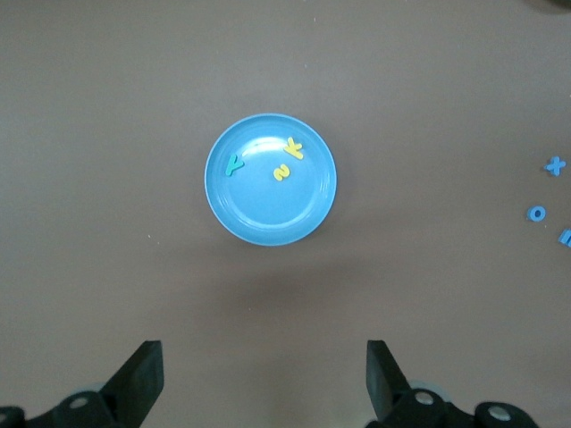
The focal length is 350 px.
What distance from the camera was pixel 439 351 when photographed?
59.6 cm

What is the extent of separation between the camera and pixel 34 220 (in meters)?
0.552

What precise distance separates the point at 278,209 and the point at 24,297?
0.448 metres

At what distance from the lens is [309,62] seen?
51.8 cm

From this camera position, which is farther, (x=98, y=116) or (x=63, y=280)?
(x=63, y=280)

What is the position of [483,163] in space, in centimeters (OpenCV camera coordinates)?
(31.5, -8.1, 54.4)

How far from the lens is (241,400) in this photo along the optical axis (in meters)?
0.608

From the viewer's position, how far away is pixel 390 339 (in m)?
0.591

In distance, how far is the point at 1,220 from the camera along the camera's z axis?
1.810 feet

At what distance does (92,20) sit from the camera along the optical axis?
506 mm

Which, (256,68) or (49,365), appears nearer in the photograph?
(256,68)

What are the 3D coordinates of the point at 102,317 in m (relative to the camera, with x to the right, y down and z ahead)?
(-0.309, 0.175, 0.580)

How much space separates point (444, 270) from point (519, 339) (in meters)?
0.192

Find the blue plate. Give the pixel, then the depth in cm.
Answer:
(267,222), 54.7 cm

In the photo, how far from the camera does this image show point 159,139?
0.534 metres

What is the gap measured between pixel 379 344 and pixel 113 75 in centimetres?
54.6

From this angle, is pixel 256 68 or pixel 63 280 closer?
pixel 256 68

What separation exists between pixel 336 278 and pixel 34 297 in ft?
1.653
